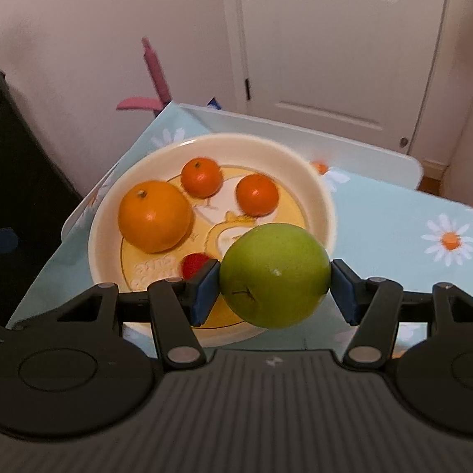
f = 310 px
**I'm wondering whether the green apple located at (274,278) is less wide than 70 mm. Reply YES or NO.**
YES

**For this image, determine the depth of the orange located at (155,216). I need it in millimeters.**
Somewhere near 217 mm.

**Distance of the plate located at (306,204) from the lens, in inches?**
Close to 10.3 in.

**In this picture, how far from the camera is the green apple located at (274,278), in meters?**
0.115 m, roughly.

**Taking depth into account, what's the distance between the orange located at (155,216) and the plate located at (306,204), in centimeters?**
They're about 12.5 cm apart.

